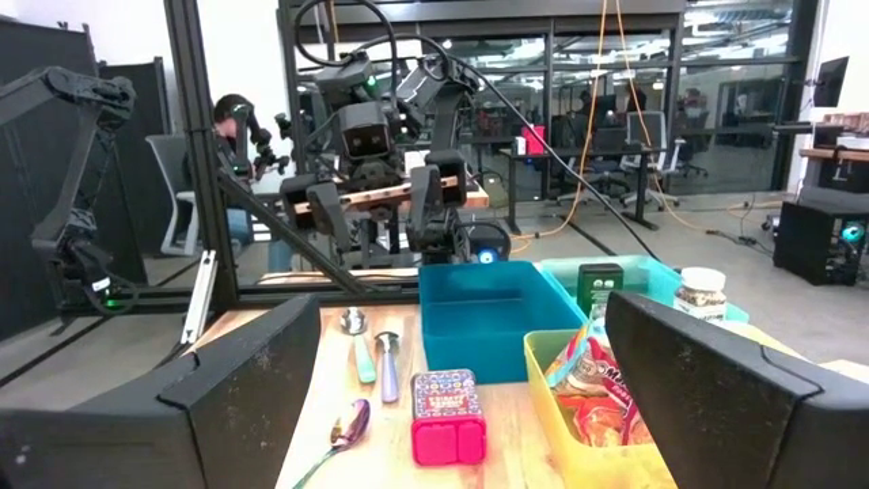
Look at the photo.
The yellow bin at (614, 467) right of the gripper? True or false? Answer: true
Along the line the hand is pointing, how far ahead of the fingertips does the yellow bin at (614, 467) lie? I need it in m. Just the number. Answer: 0.145
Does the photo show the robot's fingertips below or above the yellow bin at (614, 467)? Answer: above
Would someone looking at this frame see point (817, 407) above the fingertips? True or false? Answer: false
